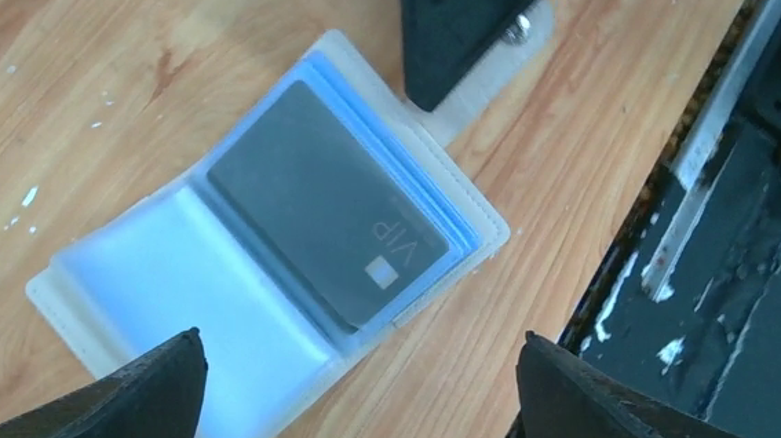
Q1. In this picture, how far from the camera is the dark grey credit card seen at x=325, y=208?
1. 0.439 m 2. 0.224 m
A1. 2.

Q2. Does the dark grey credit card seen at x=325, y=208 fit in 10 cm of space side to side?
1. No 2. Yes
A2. 2.

